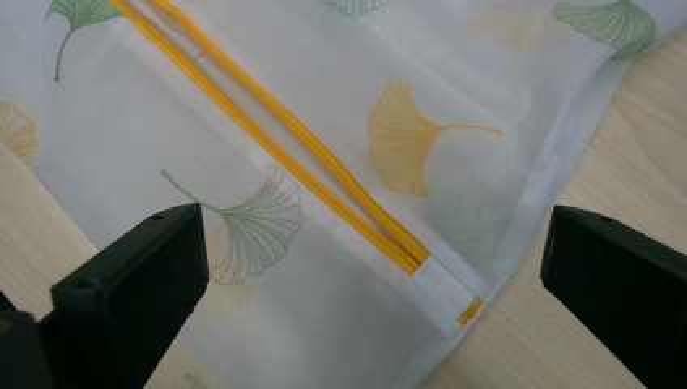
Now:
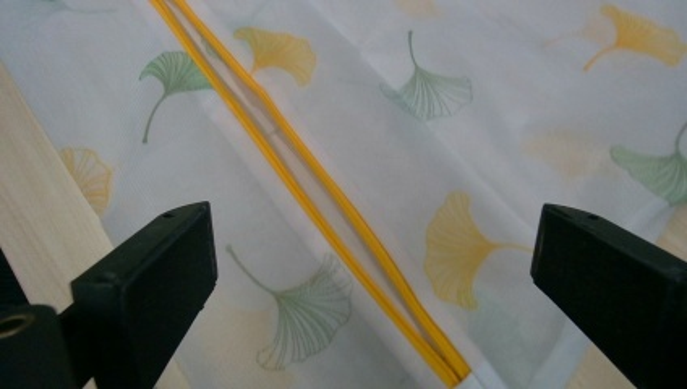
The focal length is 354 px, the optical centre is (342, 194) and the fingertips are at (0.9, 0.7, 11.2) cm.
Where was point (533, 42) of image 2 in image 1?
out of view
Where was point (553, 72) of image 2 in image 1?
out of view
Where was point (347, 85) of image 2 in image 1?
out of view
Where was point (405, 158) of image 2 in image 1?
[340, 57]
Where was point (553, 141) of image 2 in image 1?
[493, 14]
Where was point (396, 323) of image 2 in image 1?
[349, 221]
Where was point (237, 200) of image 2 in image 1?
[169, 126]
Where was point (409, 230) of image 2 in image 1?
[349, 126]
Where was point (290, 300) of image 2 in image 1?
[239, 216]
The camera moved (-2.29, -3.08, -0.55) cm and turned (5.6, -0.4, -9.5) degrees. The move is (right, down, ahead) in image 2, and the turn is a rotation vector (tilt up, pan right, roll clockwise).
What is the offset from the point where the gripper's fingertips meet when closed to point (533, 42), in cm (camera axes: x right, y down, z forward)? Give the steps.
Same point in image 1: out of view, so can't triangulate
Depth ≈ 21.9 cm
Right of the camera ≈ 12.0 cm
Down from the camera ≈ -9.5 cm
From the fingertips = (right, down, depth) - fingertips = (12.0, -9.5, 21.9) - (0.9, 0.7, 11.2) = (11.1, -10.2, 10.7) cm
Between the fingers? no
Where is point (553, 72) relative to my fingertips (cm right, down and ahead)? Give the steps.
Same point in image 1: out of view, so can't triangulate
Depth ≈ 21.2 cm
Right of the camera ≈ 12.8 cm
Down from the camera ≈ -7.4 cm
From the fingertips = (right, down, depth) - fingertips = (12.8, -7.4, 21.2) - (0.9, 0.7, 11.2) = (11.9, -8.1, 10.0) cm
Between the fingers? no
